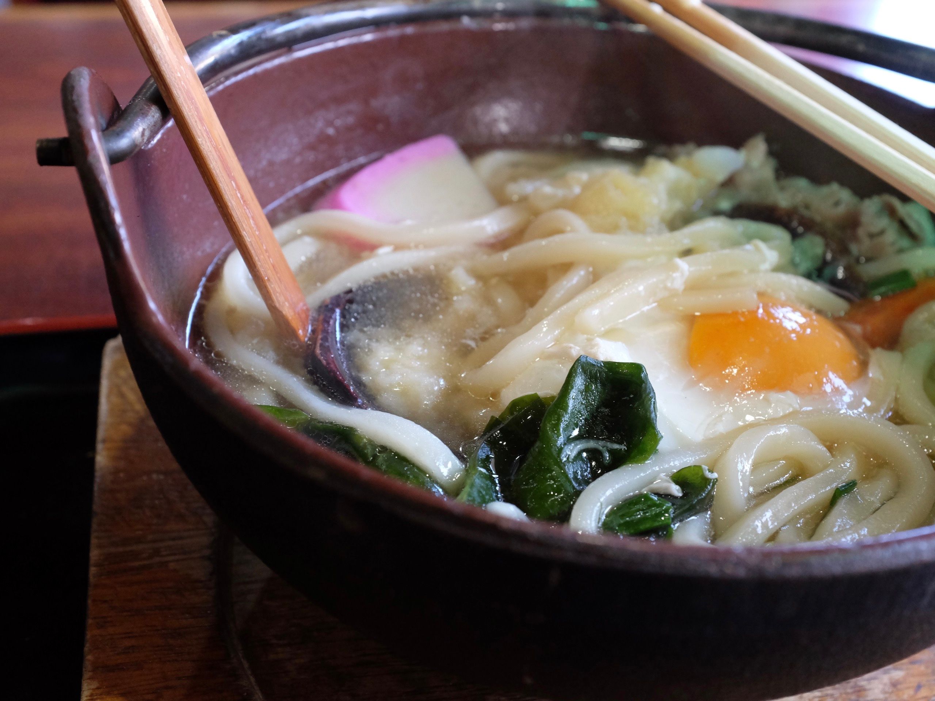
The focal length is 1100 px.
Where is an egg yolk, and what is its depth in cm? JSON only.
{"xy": [772, 349], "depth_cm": 25.1}
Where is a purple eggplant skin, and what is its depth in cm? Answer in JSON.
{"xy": [333, 353], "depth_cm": 24.7}
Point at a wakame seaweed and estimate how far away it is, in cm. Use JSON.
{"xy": [354, 447], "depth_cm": 21.3}
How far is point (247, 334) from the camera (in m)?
0.250
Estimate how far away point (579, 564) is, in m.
0.158
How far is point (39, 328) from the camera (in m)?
0.291
